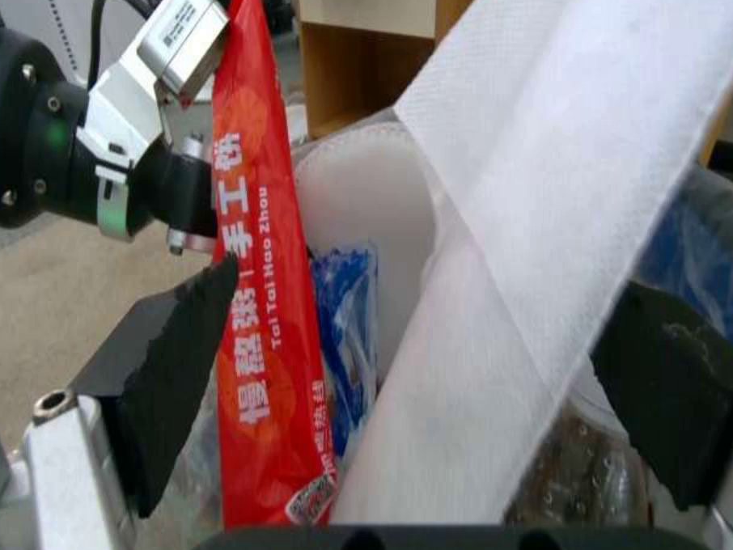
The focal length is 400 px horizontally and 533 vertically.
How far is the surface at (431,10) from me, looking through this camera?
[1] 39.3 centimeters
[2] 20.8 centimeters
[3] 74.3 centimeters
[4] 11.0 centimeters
3

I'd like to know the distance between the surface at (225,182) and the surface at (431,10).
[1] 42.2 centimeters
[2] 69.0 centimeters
2

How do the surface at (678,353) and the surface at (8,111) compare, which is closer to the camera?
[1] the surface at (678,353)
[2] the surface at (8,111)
1

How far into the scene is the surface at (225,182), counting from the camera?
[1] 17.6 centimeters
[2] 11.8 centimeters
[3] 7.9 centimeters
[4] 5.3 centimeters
1

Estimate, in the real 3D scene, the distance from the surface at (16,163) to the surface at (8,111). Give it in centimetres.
1.6 centimeters

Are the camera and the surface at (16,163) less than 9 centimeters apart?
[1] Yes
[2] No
2

